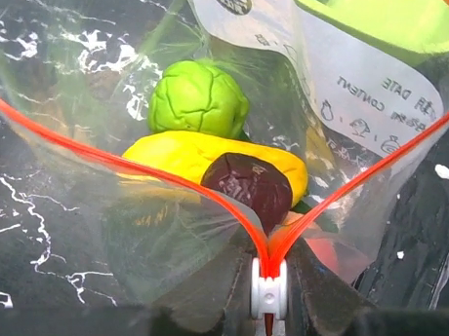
Prompt: Which would the camera see as farther away: point column 361, row 248 or point column 183, row 47?
1) point column 361, row 248
2) point column 183, row 47
Response: 2)

Prompt: Of point column 55, row 273 and point column 338, row 286, is the latter farther from the camera?
1) No
2) Yes
Response: 1)

Prompt: What distance is point column 307, row 265 from the camera at?
1) 0.012 m
2) 0.099 m
3) 0.049 m
4) 0.024 m
Response: 2)

Prompt: Find the distance between point column 446, row 142 and the camera.
1) 0.546 m
2) 0.380 m
3) 1.130 m
4) 0.786 m
Response: 2)

